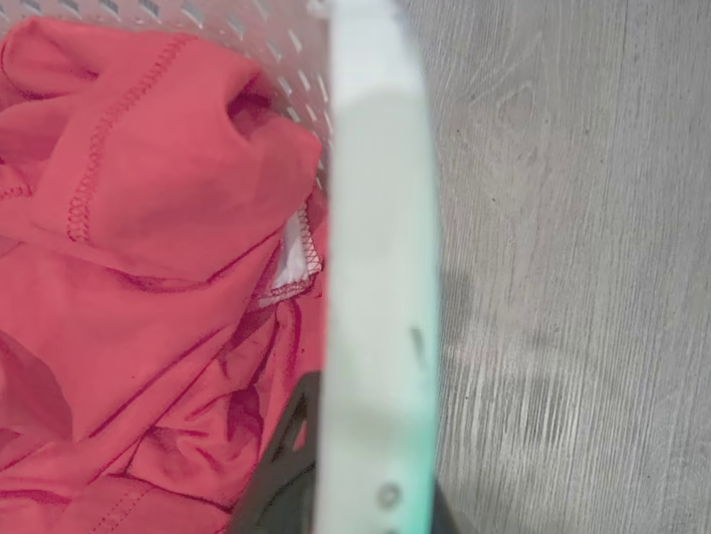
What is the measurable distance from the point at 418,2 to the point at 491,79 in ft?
0.278

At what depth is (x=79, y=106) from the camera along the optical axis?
0.379 feet

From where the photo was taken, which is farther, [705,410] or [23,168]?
[705,410]

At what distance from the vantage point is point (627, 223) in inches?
14.65

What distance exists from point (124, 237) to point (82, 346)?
3.9cm

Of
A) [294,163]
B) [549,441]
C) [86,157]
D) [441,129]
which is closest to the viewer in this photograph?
[86,157]

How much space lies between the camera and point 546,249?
1.220 feet

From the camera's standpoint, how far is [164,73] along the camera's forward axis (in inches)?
4.50

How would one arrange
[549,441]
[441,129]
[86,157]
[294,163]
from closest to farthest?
[86,157] < [294,163] < [549,441] < [441,129]

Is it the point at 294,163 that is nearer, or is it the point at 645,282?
the point at 294,163

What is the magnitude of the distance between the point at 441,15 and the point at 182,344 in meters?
0.362

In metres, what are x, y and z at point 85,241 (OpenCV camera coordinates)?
(-0.065, -0.006, 0.117)

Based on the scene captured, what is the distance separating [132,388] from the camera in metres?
0.137

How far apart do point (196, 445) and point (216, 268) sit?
0.062 m

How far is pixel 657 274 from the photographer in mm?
367

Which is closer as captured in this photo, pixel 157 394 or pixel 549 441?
pixel 157 394

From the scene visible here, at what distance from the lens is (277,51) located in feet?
0.445

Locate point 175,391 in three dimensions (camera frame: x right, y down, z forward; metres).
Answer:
(-0.055, 0.038, 0.146)

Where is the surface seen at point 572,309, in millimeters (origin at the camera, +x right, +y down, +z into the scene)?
(157, 31, 364)

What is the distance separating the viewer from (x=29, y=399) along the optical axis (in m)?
0.135

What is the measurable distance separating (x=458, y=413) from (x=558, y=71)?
267mm

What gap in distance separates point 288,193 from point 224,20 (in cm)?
4.8

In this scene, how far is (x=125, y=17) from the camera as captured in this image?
13.8 centimetres
